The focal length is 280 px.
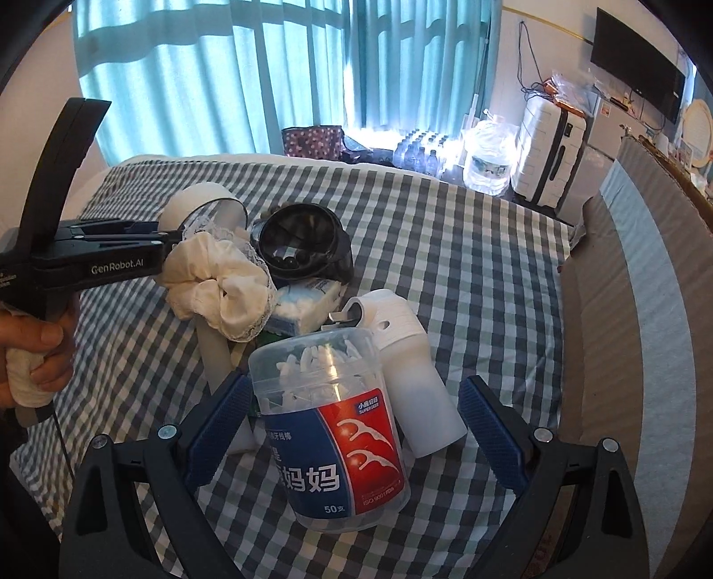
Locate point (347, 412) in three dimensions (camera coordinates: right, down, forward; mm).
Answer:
(-3, 42, 98)

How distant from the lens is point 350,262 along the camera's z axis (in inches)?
7.66

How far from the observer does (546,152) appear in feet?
3.19

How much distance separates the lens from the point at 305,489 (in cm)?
8.9

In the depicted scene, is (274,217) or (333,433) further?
(274,217)

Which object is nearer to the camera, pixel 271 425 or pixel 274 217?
pixel 271 425

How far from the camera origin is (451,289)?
0.20m

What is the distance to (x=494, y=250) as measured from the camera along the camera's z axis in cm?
22.0

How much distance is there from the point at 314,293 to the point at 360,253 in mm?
67

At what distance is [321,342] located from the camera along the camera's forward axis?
0.12 meters

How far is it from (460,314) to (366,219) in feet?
0.40

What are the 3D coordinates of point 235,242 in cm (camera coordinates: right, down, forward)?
(-7.8, -3.7, 16.4)

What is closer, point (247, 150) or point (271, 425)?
point (271, 425)

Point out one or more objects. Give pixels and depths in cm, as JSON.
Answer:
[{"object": "floss jar", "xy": [334, 422], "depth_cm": 9.5}]

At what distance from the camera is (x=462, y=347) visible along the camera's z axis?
0.17 meters

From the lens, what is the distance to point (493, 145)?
1.11 metres

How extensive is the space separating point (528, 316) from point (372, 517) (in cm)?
17.4
